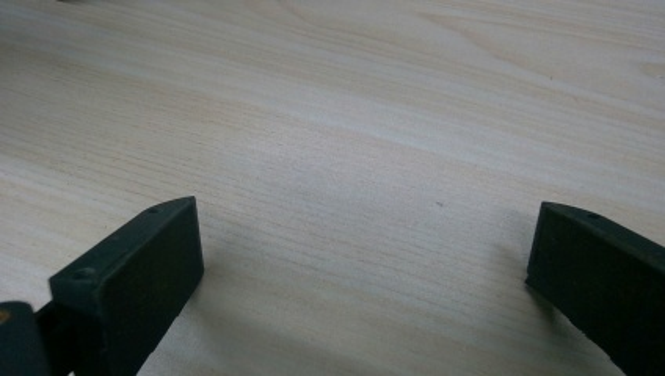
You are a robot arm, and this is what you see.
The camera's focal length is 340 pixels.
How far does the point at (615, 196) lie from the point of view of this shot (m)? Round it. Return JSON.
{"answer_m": 0.15}
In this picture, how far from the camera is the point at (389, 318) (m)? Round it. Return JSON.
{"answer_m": 0.12}
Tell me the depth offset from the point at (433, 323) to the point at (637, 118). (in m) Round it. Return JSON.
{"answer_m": 0.05}
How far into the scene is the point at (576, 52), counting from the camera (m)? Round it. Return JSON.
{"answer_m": 0.19}
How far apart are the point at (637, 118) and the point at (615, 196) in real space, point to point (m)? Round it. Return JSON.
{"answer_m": 0.05}
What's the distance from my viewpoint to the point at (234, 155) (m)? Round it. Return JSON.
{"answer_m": 0.15}
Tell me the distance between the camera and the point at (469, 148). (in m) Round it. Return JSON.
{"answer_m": 0.16}
